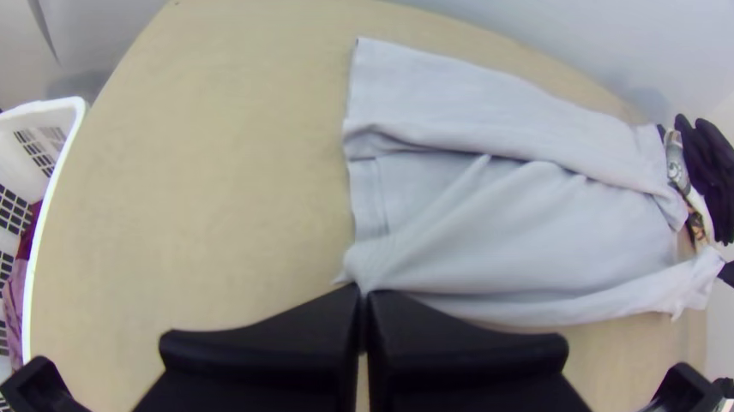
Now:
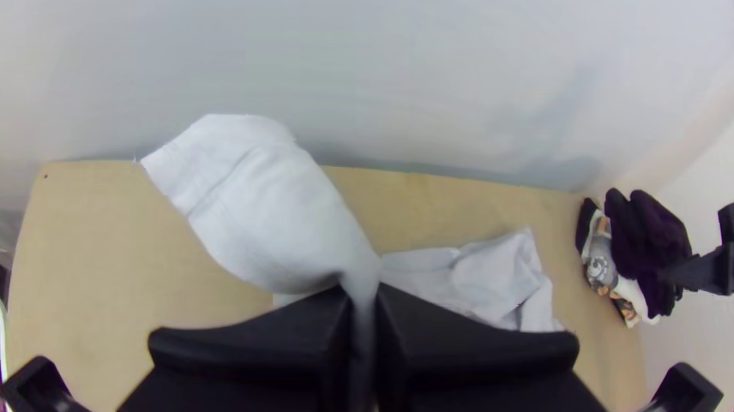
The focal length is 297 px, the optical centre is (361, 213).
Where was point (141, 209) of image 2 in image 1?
[294, 14]
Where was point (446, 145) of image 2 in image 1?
[548, 32]
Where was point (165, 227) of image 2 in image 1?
[320, 24]
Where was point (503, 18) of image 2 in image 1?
out of view
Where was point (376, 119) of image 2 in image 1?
out of view
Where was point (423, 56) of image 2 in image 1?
out of view
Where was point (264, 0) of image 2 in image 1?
out of view
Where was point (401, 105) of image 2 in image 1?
out of view
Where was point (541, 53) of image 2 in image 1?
out of view
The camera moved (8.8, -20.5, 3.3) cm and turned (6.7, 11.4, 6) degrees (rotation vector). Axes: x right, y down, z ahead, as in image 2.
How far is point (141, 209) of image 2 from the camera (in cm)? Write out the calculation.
In image 1: (294, 14)
Lens distortion: too large to triangulate
Depth by eye ~ 28.4 cm
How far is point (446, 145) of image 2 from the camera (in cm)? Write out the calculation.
In image 1: (548, 32)
Lens distortion: too large to triangulate
Depth by eye ~ 45.2 cm
